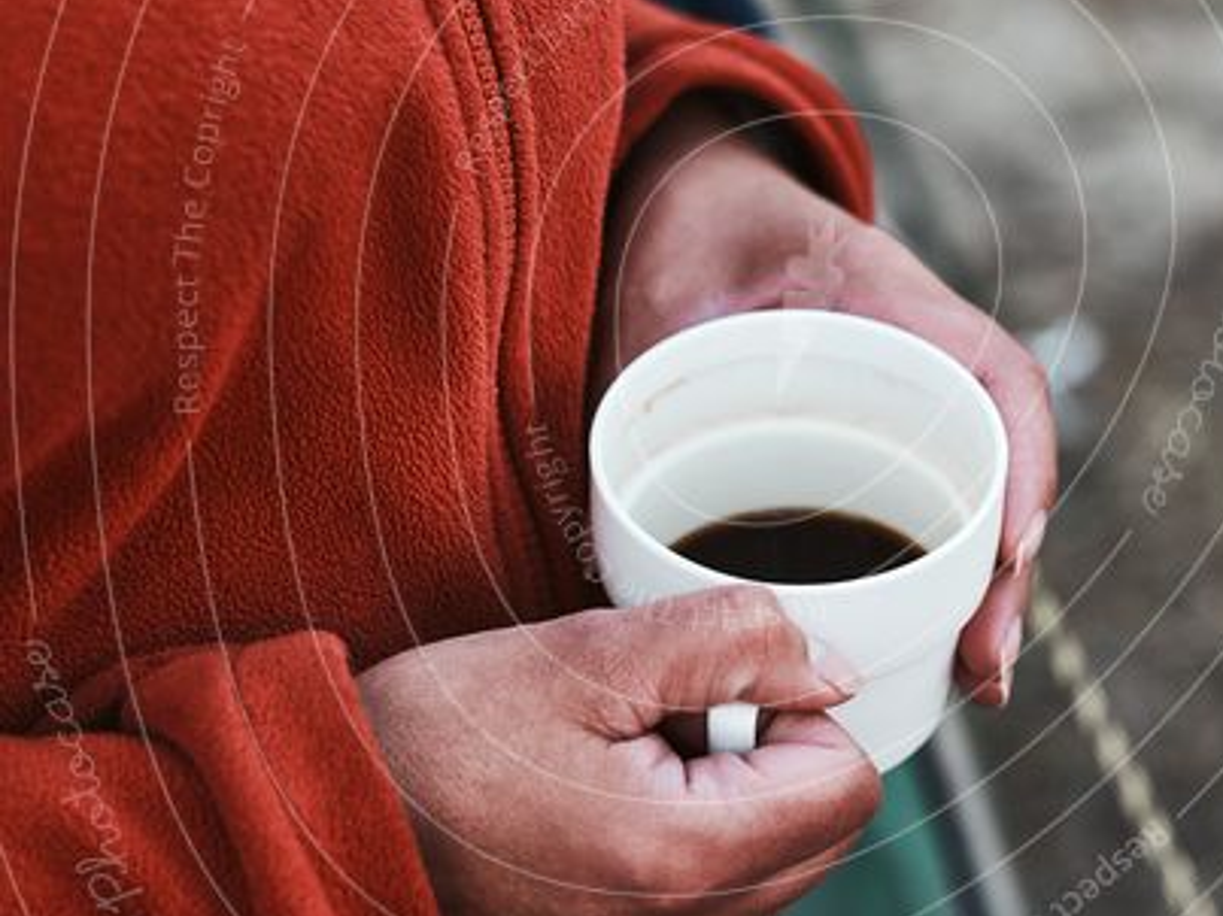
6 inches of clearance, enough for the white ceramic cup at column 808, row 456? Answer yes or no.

yes

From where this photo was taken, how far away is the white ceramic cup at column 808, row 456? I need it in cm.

71.0

